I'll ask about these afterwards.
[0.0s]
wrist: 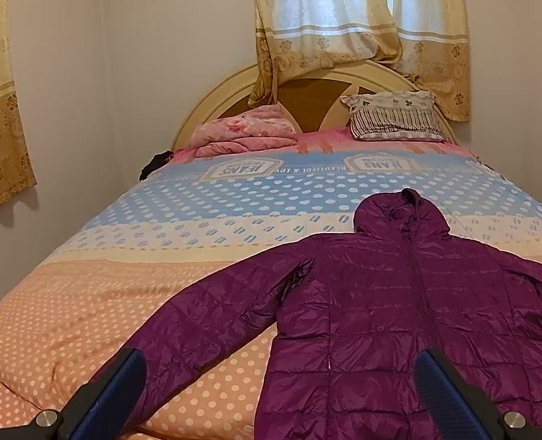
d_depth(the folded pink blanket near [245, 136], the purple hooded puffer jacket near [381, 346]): 1.3 meters
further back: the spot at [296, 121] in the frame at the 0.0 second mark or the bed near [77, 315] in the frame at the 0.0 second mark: The spot at [296, 121] in the frame at the 0.0 second mark
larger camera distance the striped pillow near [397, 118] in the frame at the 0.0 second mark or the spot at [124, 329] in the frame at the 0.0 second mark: The striped pillow near [397, 118] in the frame at the 0.0 second mark
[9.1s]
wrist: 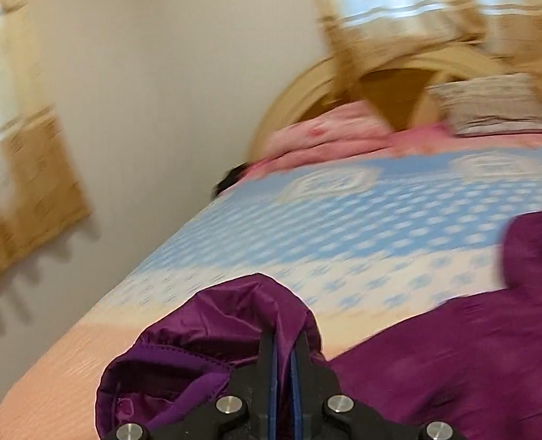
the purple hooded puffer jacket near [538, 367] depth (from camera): 0.2 meters
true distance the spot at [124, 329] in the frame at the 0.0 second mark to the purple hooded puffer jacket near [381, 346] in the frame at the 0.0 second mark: 0.4 meters
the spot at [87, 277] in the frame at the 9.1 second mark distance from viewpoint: 1.5 meters
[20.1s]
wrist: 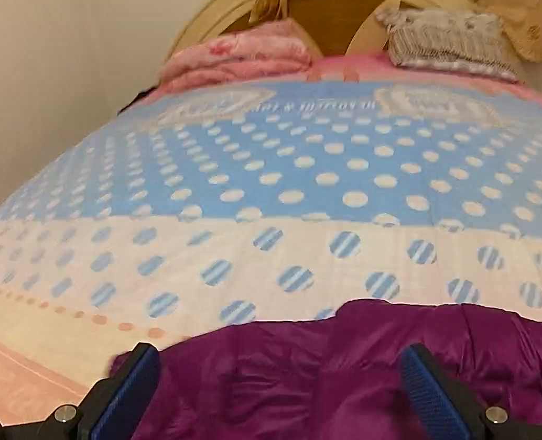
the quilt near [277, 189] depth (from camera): 0.4 meters
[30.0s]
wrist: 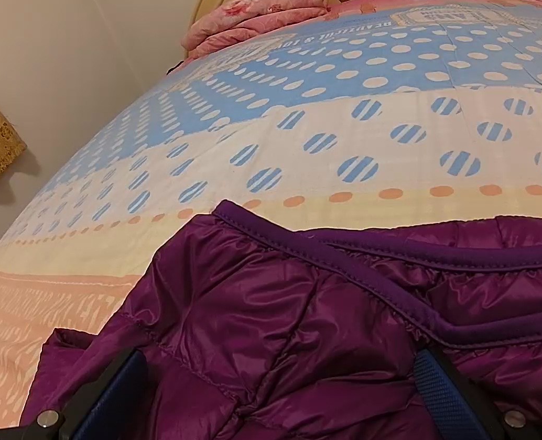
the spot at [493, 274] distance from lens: 0.1 meters
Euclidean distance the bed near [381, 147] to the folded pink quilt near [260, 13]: 1.1 meters
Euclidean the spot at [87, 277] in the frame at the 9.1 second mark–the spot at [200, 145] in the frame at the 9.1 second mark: 1.2 meters
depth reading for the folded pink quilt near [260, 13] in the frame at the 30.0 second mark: 1.0 meters
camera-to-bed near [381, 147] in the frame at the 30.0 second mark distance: 0.2 meters
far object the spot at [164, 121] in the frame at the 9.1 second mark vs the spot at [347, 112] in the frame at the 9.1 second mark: The spot at [164, 121] in the frame at the 9.1 second mark
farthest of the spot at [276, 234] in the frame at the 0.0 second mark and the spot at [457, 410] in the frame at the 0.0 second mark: The spot at [276, 234] in the frame at the 0.0 second mark
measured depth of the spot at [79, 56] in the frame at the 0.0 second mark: 1.7 meters
